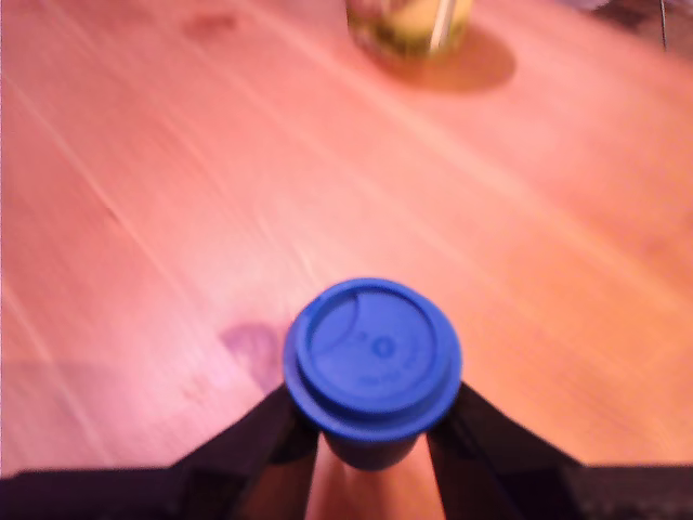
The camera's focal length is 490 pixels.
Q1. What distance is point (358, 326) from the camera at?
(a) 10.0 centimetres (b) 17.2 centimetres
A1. (a)

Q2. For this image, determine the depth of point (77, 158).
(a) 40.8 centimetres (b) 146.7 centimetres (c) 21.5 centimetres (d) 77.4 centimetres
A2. (c)

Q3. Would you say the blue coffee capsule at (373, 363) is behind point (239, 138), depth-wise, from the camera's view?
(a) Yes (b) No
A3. (b)

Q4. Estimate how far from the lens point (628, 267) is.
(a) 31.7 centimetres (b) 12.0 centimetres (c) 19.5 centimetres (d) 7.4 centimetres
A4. (c)

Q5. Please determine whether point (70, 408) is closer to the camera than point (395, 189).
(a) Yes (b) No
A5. (a)

